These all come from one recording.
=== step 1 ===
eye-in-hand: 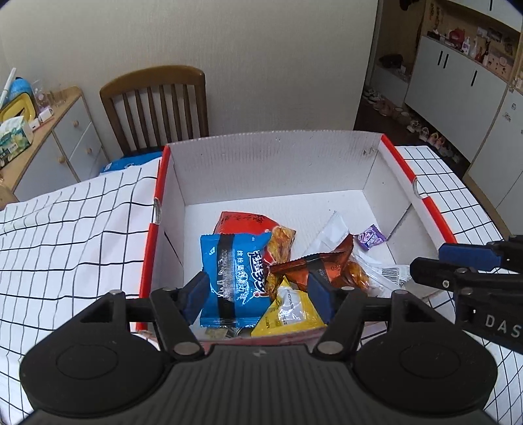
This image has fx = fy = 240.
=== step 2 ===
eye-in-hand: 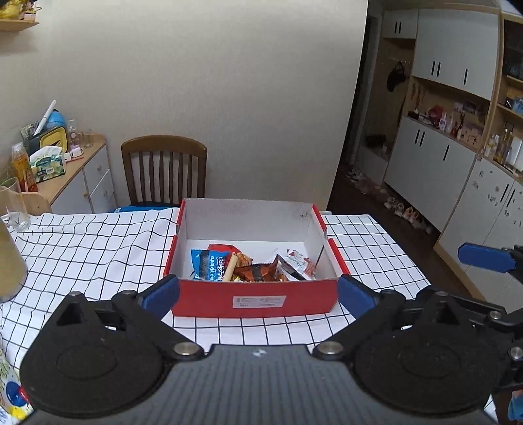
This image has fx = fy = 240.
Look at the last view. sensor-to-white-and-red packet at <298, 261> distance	16.8 inches
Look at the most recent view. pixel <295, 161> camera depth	52.1 inches
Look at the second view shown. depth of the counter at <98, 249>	18.4 inches
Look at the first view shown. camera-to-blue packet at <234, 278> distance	8.2 inches
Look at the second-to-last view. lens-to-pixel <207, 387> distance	1.8 inches
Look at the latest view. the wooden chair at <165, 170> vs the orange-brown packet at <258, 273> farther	the wooden chair
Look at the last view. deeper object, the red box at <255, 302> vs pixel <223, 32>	pixel <223, 32>
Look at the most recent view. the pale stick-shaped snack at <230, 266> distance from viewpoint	16.0 inches
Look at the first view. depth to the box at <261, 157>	11.6 inches
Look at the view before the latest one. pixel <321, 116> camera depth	44.5 inches
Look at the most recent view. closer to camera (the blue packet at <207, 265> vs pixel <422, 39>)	the blue packet at <207, 265>
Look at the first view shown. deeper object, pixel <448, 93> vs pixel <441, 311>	pixel <448, 93>
